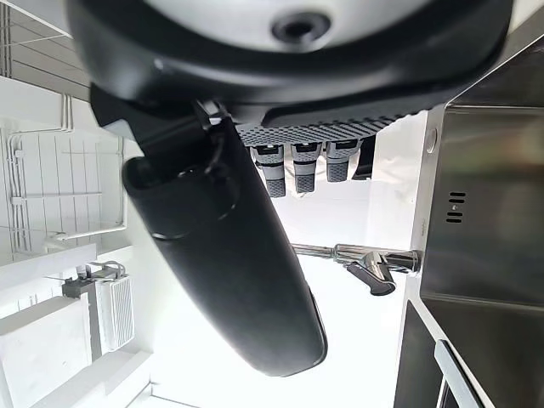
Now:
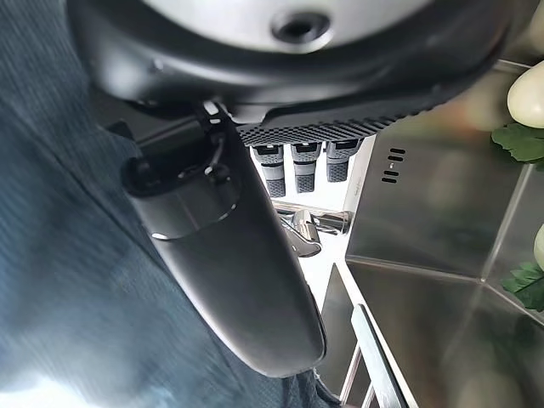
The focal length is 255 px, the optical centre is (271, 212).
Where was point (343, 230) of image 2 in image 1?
[414, 268]
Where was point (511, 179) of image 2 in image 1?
out of view
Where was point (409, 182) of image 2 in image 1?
[475, 220]
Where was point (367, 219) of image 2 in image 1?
[438, 257]
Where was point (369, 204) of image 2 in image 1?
[437, 242]
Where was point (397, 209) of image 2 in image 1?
[468, 245]
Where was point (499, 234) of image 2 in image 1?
out of view
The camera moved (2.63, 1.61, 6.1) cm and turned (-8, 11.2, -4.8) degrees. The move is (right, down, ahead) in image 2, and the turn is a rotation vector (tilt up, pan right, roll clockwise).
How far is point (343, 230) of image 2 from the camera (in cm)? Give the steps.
Match in image 1: (414, 268)
Lens distortion: small
With the camera's turn undone = (414, 268) rotated by (8, -11.2, 4.8) degrees = (349, 237)
Disparity in y = 237 - 230 = 7 px, too small to triangulate
Depth ≈ 36.3 cm
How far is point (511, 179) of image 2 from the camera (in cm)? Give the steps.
Match in image 1: out of view, so can't triangulate
Depth ≈ 30.9 cm
